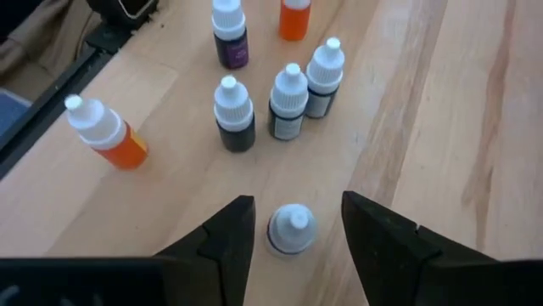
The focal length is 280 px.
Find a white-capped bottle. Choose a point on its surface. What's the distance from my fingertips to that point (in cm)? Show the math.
Where the fingertips would meet: at (299, 201), depth ≈ 10.9 cm
White-capped bottle: at (291, 229), depth ≈ 9.4 cm
Forward = object depth − fingertip depth = 9.4 − 10.9 = -1.5 cm
Right of the fingertips ≈ -0.4 cm
Down from the fingertips ≈ 0.7 cm
Total distance = √(forward² + right² + down²) = √((-1.5)² + (-0.4)² + 0.7²) = 1.7 cm
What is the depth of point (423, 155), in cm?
15.4
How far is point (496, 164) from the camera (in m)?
0.154
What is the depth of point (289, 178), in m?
0.145
